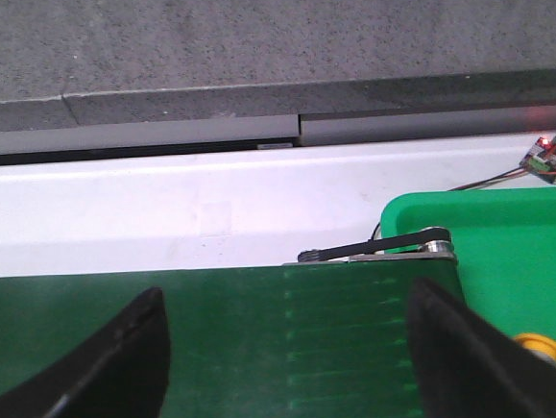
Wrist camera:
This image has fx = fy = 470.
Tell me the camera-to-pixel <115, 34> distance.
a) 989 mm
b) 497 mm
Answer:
b)
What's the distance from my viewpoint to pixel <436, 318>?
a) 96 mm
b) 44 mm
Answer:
a)
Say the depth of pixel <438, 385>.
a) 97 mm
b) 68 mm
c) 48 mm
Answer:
a)
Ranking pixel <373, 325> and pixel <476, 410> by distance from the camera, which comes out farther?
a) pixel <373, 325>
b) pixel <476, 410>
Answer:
a)
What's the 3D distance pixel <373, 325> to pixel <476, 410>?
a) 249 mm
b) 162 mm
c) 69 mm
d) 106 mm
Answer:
a)
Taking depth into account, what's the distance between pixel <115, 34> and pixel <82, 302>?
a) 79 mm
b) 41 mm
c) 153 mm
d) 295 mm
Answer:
d)
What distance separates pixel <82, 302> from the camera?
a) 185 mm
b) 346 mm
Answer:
b)
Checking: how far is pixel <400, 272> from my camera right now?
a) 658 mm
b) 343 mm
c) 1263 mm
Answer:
b)
